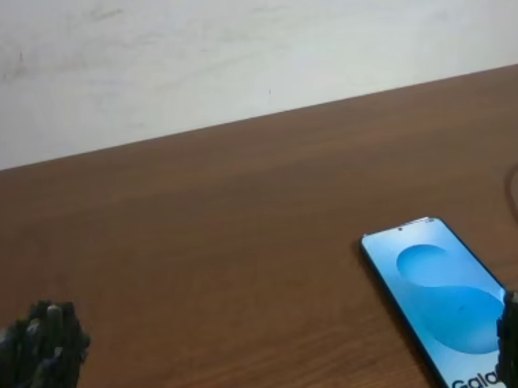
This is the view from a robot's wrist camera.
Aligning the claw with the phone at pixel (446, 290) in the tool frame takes 11 cm to the right and 14 cm down.
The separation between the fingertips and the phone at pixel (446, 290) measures 25 cm.
